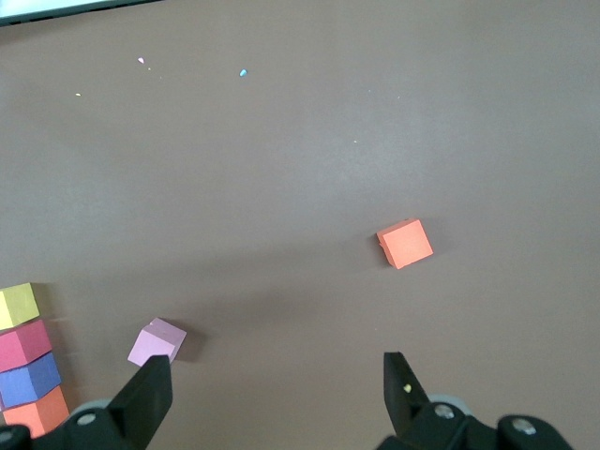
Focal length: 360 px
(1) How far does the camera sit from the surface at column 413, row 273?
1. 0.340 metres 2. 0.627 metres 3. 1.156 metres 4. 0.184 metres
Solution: 2. 0.627 metres
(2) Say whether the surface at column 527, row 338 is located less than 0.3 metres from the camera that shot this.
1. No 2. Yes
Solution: 1. No
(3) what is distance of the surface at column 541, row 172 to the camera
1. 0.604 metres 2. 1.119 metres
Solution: 1. 0.604 metres
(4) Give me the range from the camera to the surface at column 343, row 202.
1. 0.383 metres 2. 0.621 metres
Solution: 2. 0.621 metres
